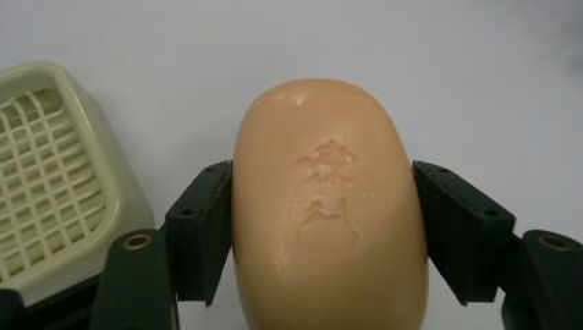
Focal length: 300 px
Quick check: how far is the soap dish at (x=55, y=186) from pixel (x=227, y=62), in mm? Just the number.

128

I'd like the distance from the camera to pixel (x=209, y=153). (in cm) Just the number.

18.0

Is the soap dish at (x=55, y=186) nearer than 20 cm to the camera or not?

Yes

